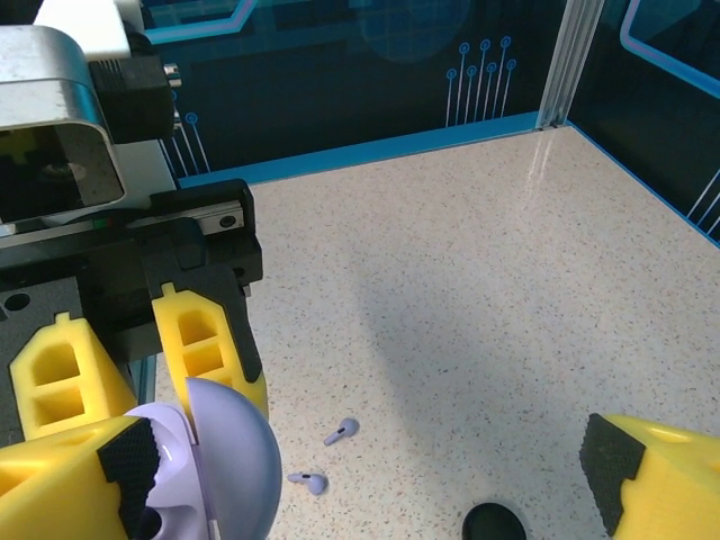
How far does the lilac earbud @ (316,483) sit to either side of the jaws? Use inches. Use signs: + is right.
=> -1.6
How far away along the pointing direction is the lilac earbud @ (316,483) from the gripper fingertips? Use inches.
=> 7.5
